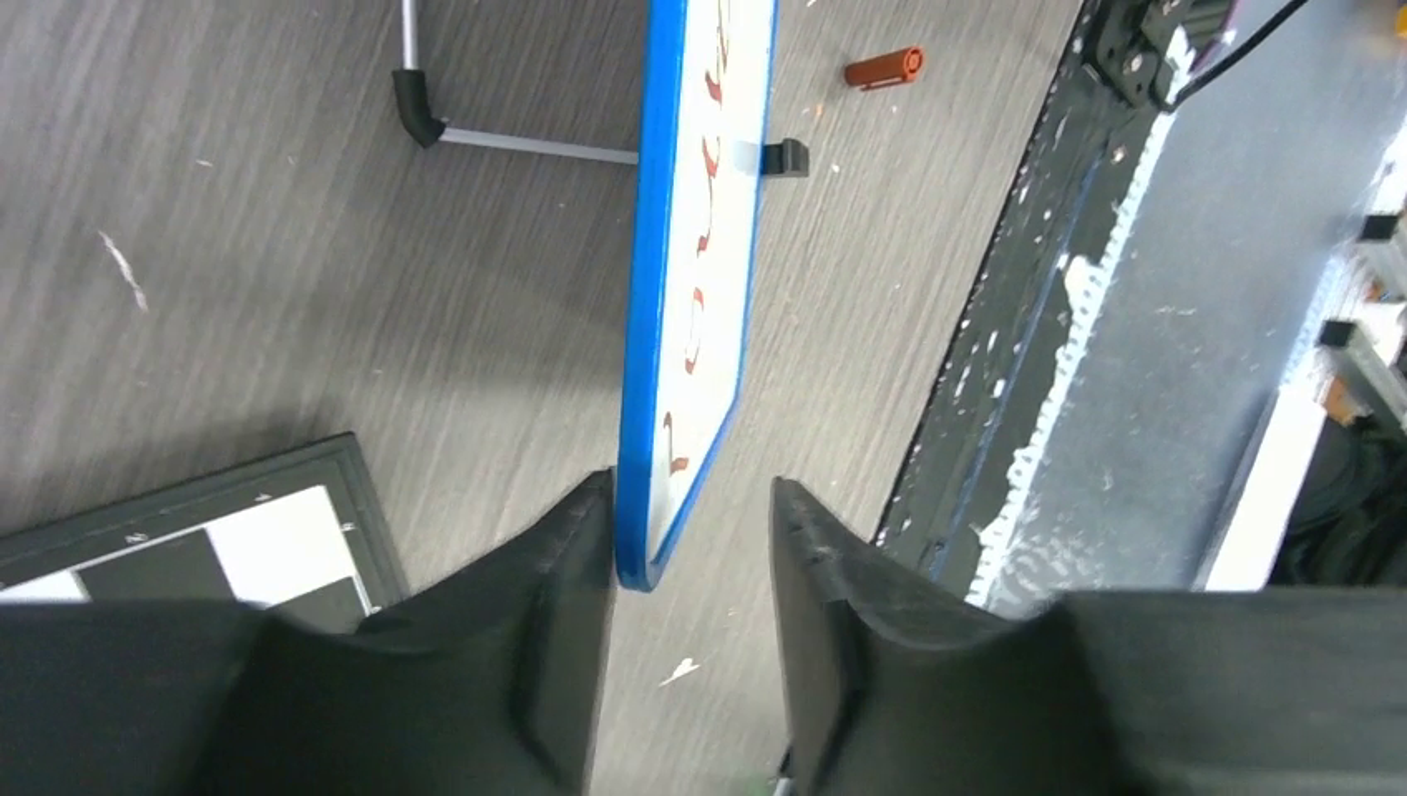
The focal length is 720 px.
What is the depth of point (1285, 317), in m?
0.67
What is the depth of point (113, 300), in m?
0.22
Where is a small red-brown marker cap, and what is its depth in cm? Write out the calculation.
Position in the image: (891, 70)
Opposite edges: (847, 82), (924, 60)
Size in pixels = √((924 - 847)² + (82 - 60)²) = 80 px
Physical size ≈ 3.9 cm
Distance = focal length · physical size / size in pixels = 720 · 3.9 / 80 = 35.1 cm
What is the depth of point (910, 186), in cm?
39.0
